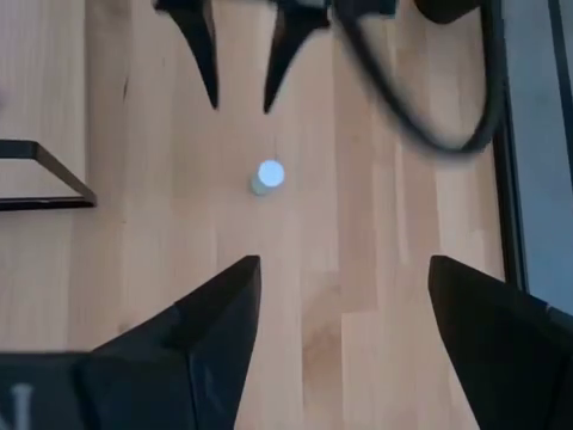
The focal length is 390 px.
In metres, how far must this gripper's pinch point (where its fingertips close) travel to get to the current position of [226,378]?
0.043

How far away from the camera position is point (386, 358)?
44.9 cm

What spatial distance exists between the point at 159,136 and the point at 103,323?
0.656ft

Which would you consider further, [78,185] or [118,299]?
[118,299]

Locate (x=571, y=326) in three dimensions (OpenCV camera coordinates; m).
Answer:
(0.050, 0.020, 0.064)

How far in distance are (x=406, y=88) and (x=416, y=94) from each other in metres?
0.016

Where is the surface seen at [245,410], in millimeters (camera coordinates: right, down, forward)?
(-43, 206, 404)

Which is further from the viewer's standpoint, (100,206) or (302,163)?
(302,163)

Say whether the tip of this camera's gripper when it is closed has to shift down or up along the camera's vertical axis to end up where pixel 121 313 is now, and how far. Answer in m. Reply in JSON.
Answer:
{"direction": "down", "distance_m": 0.080}

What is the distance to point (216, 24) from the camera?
456 millimetres

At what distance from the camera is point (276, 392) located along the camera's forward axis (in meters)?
0.414

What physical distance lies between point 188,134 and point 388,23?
1.046 ft

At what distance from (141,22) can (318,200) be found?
0.284 metres

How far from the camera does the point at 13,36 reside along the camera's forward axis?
35.9 centimetres

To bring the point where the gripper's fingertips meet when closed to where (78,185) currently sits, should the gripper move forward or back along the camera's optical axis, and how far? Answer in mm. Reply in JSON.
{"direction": "forward", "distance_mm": 220}

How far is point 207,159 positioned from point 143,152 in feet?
0.218

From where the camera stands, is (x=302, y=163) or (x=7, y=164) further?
(x=302, y=163)

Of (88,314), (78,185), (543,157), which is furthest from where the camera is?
(543,157)

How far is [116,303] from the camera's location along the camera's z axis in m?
0.389

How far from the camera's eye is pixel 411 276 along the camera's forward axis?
0.472 metres

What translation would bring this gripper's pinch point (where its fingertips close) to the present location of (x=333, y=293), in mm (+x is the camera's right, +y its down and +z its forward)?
(40, 73, 336)

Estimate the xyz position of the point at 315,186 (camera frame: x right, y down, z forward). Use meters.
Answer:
(0.036, -0.034, 0.458)

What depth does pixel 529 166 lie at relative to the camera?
1.679 meters

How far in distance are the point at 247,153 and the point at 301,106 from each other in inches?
3.61

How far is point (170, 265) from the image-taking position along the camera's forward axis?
0.406 m

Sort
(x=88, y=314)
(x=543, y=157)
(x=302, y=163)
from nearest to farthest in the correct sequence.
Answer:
(x=88, y=314) < (x=302, y=163) < (x=543, y=157)

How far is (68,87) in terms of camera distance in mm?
364
